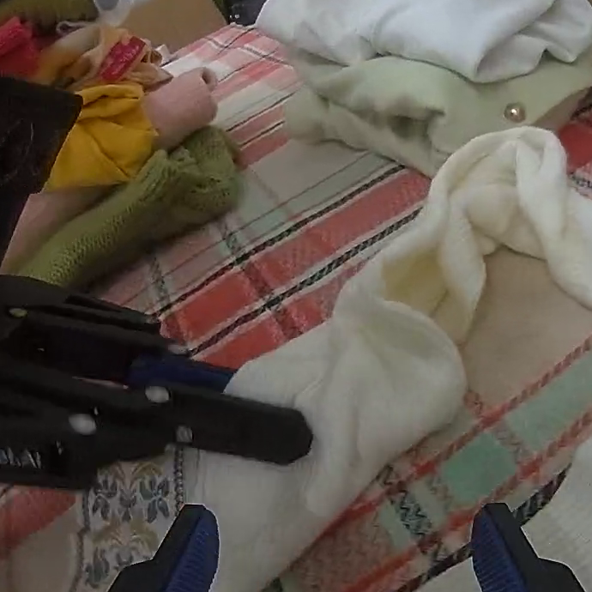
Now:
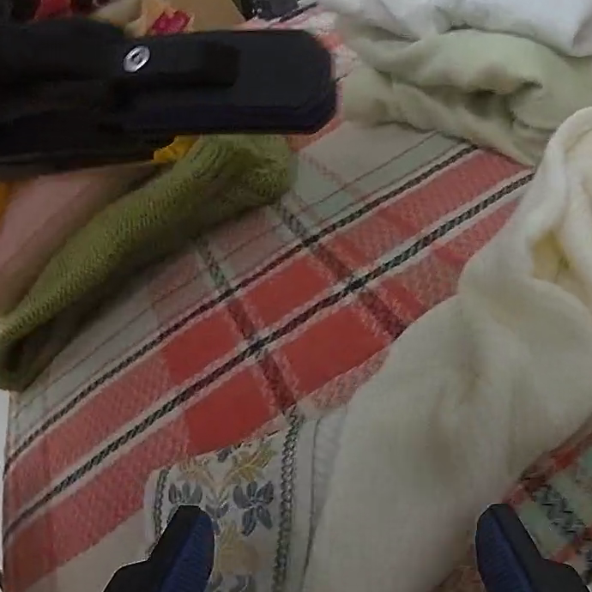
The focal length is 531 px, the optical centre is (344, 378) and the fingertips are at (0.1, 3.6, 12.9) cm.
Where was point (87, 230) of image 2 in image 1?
[49, 245]
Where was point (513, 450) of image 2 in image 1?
[358, 458]
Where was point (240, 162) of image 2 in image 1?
[183, 184]
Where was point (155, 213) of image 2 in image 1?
[107, 232]
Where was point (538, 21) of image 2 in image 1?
[445, 50]
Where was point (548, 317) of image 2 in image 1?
[401, 335]
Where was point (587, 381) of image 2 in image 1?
[435, 396]
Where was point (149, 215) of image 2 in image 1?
[102, 234]
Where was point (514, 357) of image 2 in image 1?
[365, 372]
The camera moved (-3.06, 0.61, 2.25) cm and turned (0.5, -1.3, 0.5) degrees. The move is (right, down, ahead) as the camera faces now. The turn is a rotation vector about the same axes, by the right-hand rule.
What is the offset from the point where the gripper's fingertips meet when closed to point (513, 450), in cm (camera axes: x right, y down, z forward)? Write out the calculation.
Same point in image 1: (358, 458)
Lens distortion: small
Without the rotation = (358, 458) rotated by (-0.5, 1.3, -0.5) degrees = (371, 463)
Shift in x = 371 − 513 = -142 px
Pixels from centre = 371 − 344 = 27 px
Depth = (focal length × move right − pixels from centre × move ahead) ÷ shift = (531 × (-3.06) − 27 × 2.25) ÷ (-142) = (-1624.86 − 60.75) ÷ (-142) = -1685.61 ÷ (-142) = 11.9 cm
Right of the camera ≈ 3.9 cm
Down from the camera ≈ 1.7 cm
Offset = (right, down, depth) − fingertips = (3.9, 1.7, 11.9) − (0.1, 3.6, 12.9) = (3.8, -1.9, -1.0) cm
If I closed now, would that point be between the fingertips? no
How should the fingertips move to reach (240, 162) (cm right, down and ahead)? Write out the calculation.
Same point in image 1: (183, 184)
Lens distortion: too large to triangulate
Estimated depth ≈ 27.3 cm
Right of the camera ≈ -5.8 cm
Down from the camera ≈ -11.9 cm
Offset = (right, down, depth) − fingertips = (-5.8, -11.9, 27.3) − (0.1, 3.6, 12.9) = (-5.9, -15.5, 14.4) cm
If I closed now, would that point be between the fingertips? no
